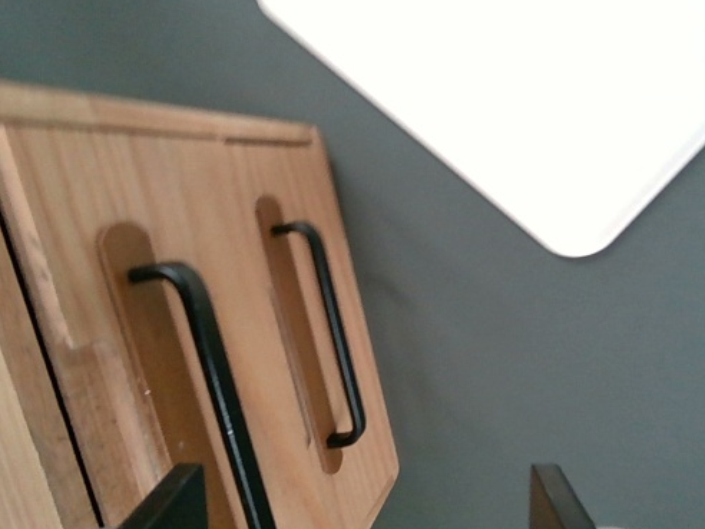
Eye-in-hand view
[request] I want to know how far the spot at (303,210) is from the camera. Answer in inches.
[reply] 18 inches
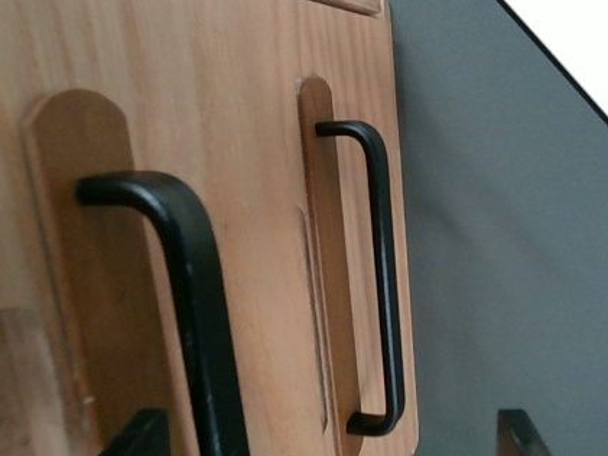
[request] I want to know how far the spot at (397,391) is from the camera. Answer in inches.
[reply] 11 inches
